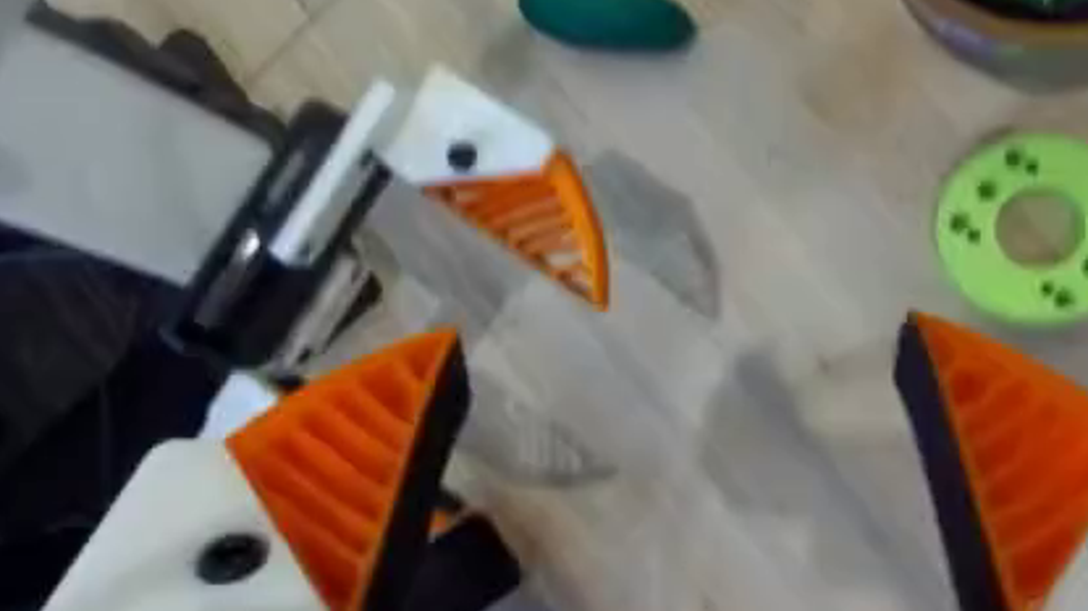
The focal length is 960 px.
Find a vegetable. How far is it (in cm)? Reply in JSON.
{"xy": [606, 14], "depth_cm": 47.2}
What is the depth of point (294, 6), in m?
0.547
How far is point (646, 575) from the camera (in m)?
0.499
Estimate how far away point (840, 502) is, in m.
0.475
